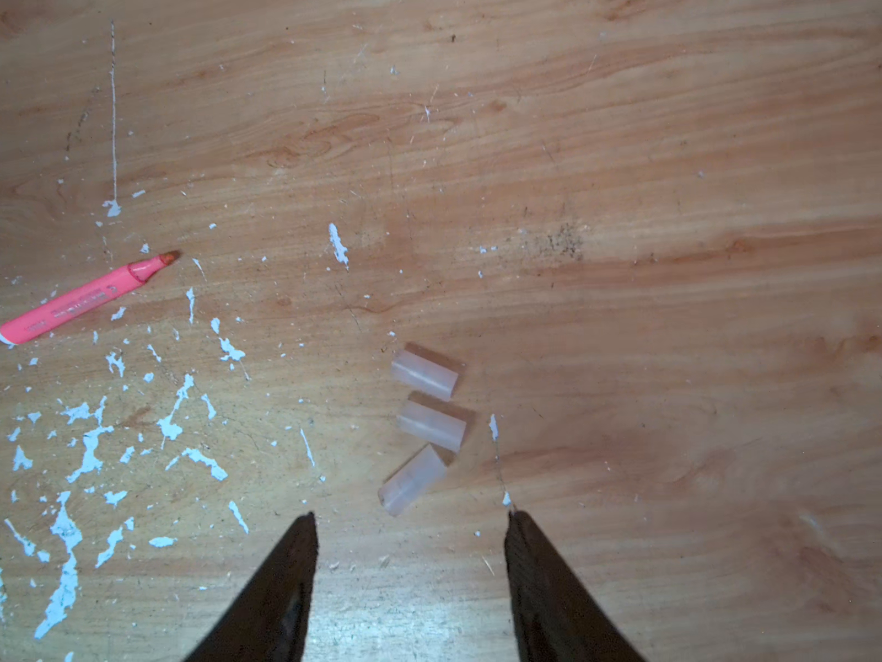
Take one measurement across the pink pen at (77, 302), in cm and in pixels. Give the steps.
True span ≈ 12.5 cm
Edge pixels: (0, 340), (178, 254)
Span in pixels = √((178 − 0)² + (340 − 254)²) = 198 px
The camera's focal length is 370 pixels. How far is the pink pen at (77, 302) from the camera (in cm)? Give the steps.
Depth = focal length × true span / span in pixels = 370 × 12.5 / 198 = 23.4 cm
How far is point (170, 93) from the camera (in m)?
0.287
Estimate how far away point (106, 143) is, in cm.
28.4
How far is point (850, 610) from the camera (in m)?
0.161
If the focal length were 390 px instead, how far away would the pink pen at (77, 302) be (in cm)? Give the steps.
Depth = focal length × true span / span in pixels = 390 × 12.5 / 198 = 24.6 cm
